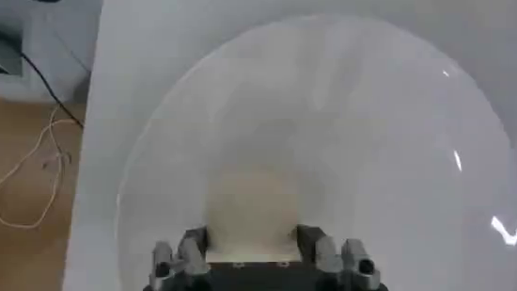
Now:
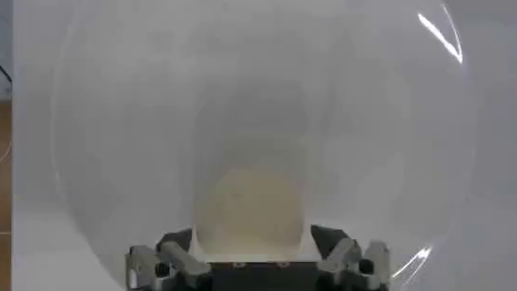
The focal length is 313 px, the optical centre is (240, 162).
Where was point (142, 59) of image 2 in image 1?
[204, 154]
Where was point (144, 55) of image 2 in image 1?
[207, 150]
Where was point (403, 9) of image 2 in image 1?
[461, 128]
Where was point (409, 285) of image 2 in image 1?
out of view
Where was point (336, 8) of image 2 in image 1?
[396, 120]
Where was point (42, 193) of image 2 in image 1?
[95, 265]
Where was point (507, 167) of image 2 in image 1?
out of view
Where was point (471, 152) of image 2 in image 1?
[510, 270]
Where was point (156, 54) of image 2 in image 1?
[218, 149]
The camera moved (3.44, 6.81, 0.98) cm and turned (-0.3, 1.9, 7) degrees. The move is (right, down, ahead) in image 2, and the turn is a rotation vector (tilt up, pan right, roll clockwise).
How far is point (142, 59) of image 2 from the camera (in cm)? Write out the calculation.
In image 1: (204, 154)
Lens distortion: small
Without the rotation = (204, 154) rotated by (0.3, -1.9, -7) degrees = (193, 157)
Shift in y = 157 - 59 = 98 px
Pixels from centre = 157 - 162 = -5 px
Depth = (focal length * move down - pixels from centre * move ahead) / shift = (313 * 6.81 - (-5) * 0.98) / 98 = (2131.53 - (-4.9)) / 98 = 2136.43 / 98 = 21.8 cm
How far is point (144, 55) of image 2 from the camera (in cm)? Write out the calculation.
In image 1: (207, 150)
Lens distortion: small
Without the rotation = (207, 150) rotated by (0.3, -1.9, -7) degrees = (195, 153)
Shift in y = 153 - 55 = 98 px
Pixels from centre = 153 - 162 = -9 px
Depth = (focal length * move down - pixels from centre * move ahead) / shift = (313 * 6.81 - (-9) * 0.98) / 98 = (2131.53 - (-8.82)) / 98 = 2140.35 / 98 = 21.8 cm
